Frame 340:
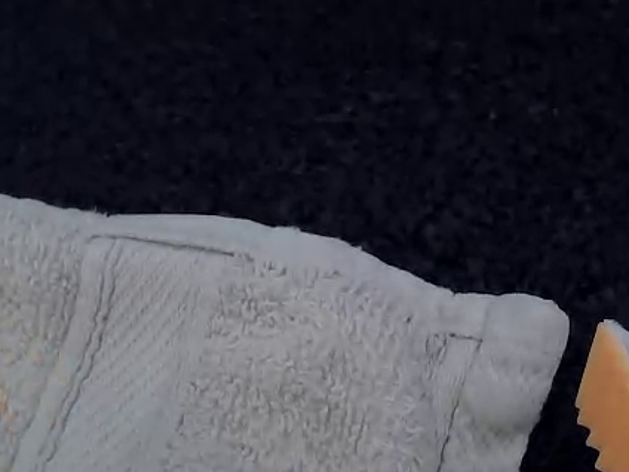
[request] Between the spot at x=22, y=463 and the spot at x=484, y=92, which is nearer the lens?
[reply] The spot at x=22, y=463.
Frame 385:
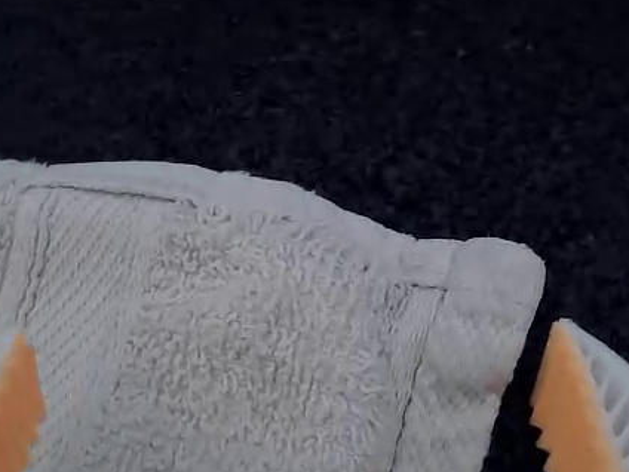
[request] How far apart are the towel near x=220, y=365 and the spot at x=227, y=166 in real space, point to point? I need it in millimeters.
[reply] 37 mm.
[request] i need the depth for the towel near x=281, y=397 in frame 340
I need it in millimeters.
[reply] 128 mm.
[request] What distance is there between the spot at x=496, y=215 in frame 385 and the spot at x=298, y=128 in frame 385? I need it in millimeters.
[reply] 37 mm.
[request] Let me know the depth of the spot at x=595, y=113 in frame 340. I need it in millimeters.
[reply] 149 mm.
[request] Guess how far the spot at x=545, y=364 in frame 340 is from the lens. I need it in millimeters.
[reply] 121 mm.
